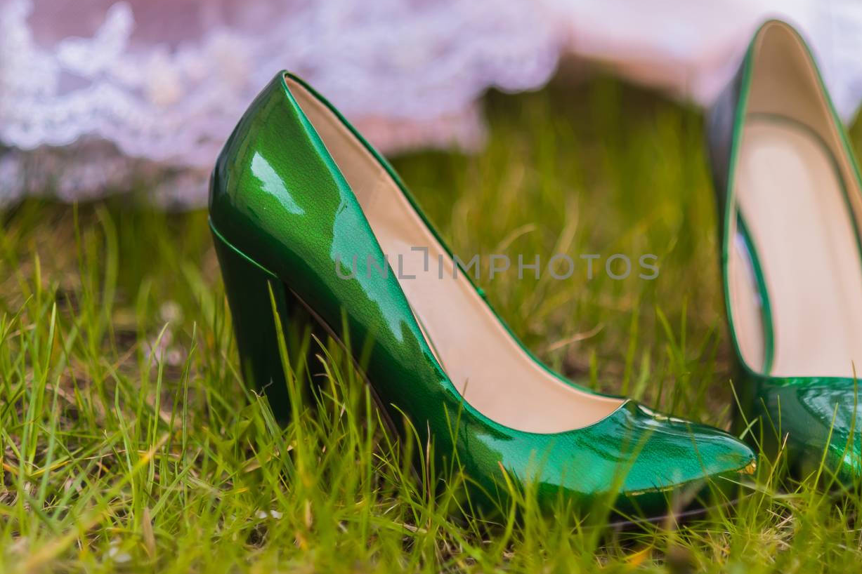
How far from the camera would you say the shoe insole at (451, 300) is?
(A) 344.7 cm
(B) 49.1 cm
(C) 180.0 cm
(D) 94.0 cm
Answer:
B
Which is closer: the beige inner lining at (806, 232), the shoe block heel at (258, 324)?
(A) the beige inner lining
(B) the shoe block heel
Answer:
B
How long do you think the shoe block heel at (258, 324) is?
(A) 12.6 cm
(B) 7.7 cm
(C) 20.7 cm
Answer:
B
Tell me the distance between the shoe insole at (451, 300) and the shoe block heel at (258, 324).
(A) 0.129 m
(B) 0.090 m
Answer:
B
